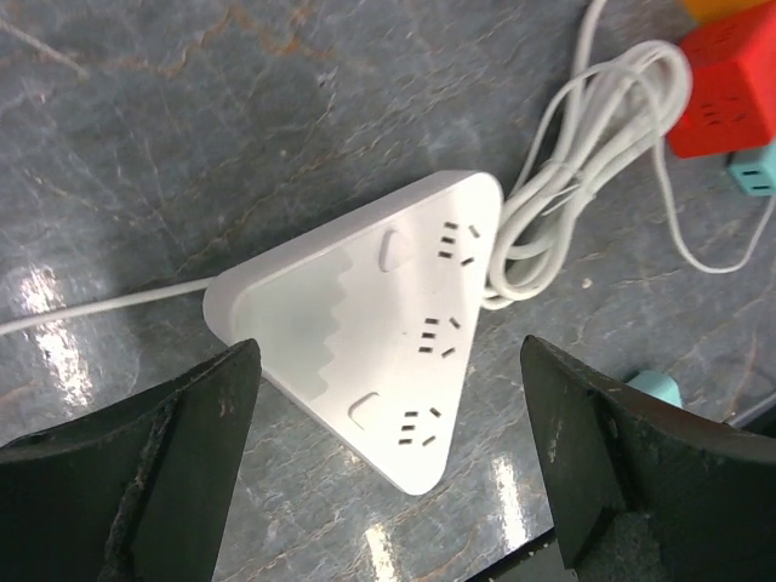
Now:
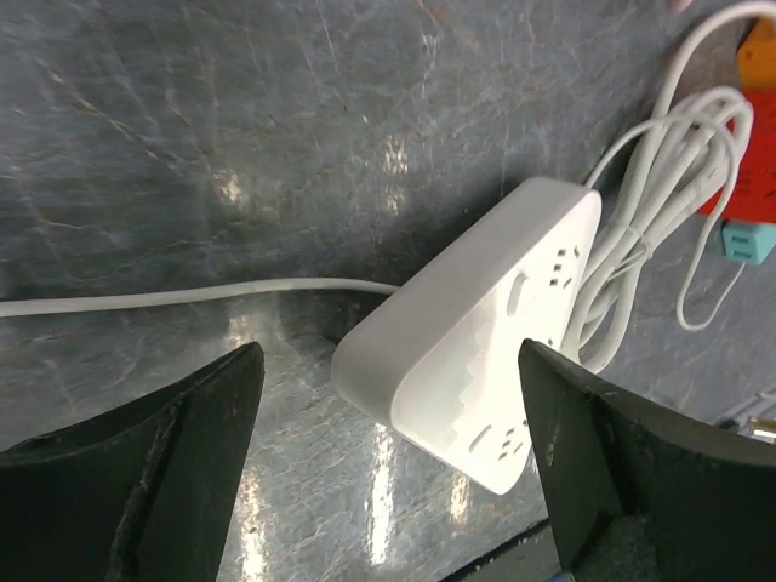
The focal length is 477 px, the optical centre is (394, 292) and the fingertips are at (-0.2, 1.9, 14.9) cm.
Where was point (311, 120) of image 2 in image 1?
[236, 164]
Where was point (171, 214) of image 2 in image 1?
[140, 258]
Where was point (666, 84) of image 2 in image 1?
[578, 49]
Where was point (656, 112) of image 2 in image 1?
[573, 74]
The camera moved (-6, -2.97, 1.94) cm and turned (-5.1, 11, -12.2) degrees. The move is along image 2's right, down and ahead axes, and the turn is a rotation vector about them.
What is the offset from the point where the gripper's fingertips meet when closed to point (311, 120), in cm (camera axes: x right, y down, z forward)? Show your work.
Same point in image 1: (236, 164)
Lens distortion: small
Without the rotation = (236, 164) rotated by (5.1, -11, 12.2) degrees = (160, 59)
Shift in x = 160 − 311 = -151 px
Pixels from centre = 160 − 394 = -234 px
Depth = (focal length × move right − pixels from centre × move ahead) ÷ shift = (477 × (-6) − (-234) × 1.94) ÷ (-151) = (-2862 − (-453.96)) ÷ (-151) = -2408.04 ÷ (-151) = 15.9 cm
Right of the camera = (x − centre x) × depth ÷ focal length = (311 − 394) × 15.9 ÷ 477 = -2.8 cm
Down from the camera = (y − centre y) × depth ÷ focal length = (120 − 292) × 15.9 ÷ 477 = -5.7 cm
From the fingertips = (right, down, depth) − fingertips = (-2.8, -5.7, 15.9) − (-0.2, 1.9, 14.9) = (-2.6, -7.6, 1.0) cm
If I closed now, would that point be between the fingertips? no
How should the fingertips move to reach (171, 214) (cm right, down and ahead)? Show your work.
Same point in image 1: (140, 258)
Lens distortion: small
Without the rotation = (140, 258) rotated by (5.1, -11, 12.2) degrees = (23, 136)
Shift in x = 23 − 171 = -148 px
Pixels from centre = 23 − 394 = -371 px
Depth = (focal length × move right − pixels from centre × move ahead) ÷ shift = (477 × (-6) − (-371) × 1.94) ÷ (-148) = (-2862 − (-719.74)) ÷ (-148) = -2142.26 ÷ (-148) = 14.5 cm
Right of the camera = (x − centre x) × depth ÷ focal length = (171 − 394) × 14.5 ÷ 477 = -6.8 cm
Down from the camera = (y − centre y) × depth ÷ focal length = (214 − 292) × 14.5 ÷ 477 = -2.4 cm
From the fingertips = (right, down, depth) − fingertips = (-6.8, -2.4, 14.5) − (-0.2, 1.9, 14.9) = (-6.6, -4.3, -0.4) cm
If I closed now, would that point be between the fingertips? no
